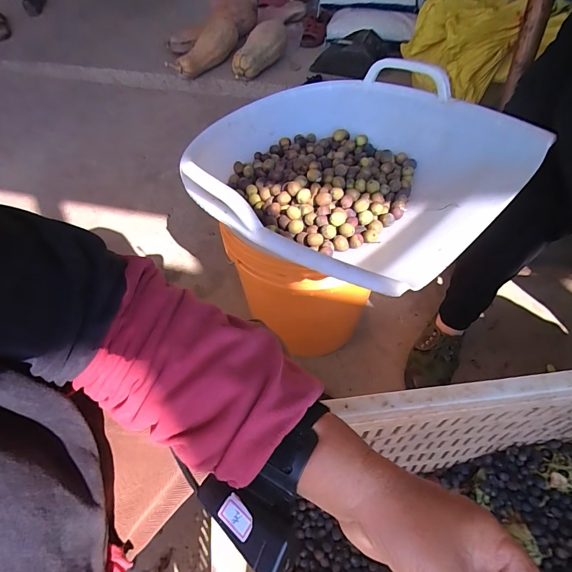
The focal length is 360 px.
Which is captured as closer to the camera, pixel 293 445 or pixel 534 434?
pixel 293 445

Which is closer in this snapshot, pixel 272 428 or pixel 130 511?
pixel 272 428

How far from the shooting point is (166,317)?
248 mm

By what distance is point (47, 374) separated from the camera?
0.713 ft

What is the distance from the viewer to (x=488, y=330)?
84.2 cm

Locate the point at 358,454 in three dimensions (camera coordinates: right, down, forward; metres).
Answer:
(0.045, 0.104, 0.223)

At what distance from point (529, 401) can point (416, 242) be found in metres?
0.230

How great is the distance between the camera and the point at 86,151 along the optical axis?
1473 millimetres

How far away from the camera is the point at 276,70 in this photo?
1.568 meters

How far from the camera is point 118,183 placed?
51.62 inches

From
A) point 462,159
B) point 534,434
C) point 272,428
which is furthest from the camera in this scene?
point 534,434

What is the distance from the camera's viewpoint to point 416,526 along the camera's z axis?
7.67 inches

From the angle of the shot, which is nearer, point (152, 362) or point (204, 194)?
point (152, 362)

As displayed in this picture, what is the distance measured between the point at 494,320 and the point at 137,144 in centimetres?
136.3

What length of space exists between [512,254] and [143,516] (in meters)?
0.634

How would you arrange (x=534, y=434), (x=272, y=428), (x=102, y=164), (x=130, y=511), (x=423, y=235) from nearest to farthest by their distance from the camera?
(x=272, y=428) → (x=130, y=511) → (x=423, y=235) → (x=534, y=434) → (x=102, y=164)

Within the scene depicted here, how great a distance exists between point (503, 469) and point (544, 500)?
66 millimetres

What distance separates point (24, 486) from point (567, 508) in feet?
2.396

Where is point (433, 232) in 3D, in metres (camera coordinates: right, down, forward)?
(0.173, -0.063, 0.419)

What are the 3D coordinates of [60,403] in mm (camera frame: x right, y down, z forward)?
(-141, 74, 225)

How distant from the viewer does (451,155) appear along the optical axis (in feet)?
1.747

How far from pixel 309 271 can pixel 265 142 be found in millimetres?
286

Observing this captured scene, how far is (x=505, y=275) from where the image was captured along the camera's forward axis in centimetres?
63.3
